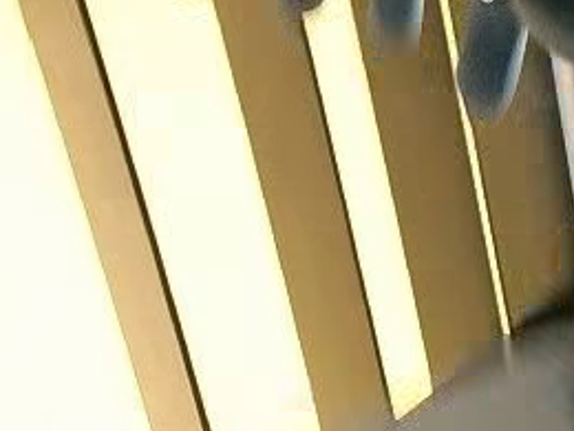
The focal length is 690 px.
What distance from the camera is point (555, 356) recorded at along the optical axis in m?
0.143

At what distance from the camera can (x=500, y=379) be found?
155mm

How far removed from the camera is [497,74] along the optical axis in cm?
14.4

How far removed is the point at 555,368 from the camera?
0.143 meters

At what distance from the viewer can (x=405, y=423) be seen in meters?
0.169

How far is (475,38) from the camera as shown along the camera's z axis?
5.64 inches
